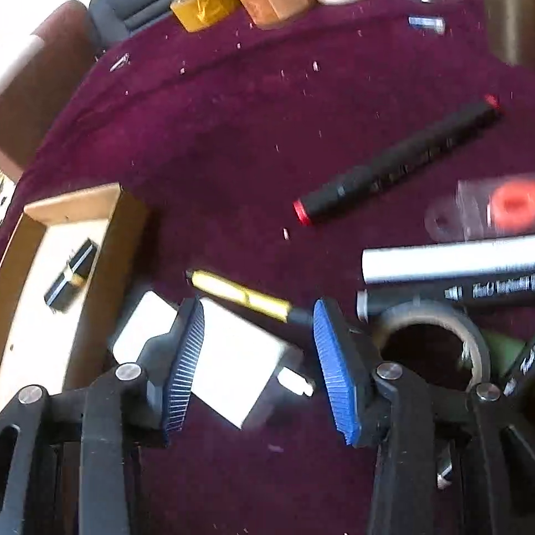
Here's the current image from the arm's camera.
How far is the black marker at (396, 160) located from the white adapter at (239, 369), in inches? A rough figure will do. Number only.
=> 6
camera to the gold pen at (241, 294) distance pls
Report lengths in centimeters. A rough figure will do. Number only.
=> 19
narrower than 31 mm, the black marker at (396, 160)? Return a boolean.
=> true
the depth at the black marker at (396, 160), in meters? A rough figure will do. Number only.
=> 0.18
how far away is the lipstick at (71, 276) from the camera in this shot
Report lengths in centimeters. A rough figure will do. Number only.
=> 25
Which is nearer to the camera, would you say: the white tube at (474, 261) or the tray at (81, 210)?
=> white tube
